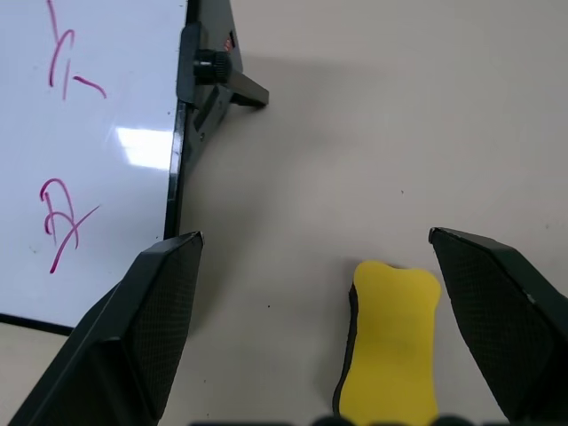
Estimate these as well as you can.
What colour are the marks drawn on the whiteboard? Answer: The marks are a pinkish red or magenta.
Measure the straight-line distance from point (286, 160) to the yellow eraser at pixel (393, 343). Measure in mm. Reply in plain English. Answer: Between point (286, 160) and the yellow eraser at pixel (393, 343), the distance is 111 mm.
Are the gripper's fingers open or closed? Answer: The gripper's fingers are open, with a wide gap between them.
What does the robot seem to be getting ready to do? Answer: It seems to be about to pick up the eraser, probably to wipe the writing off the whiteboard.
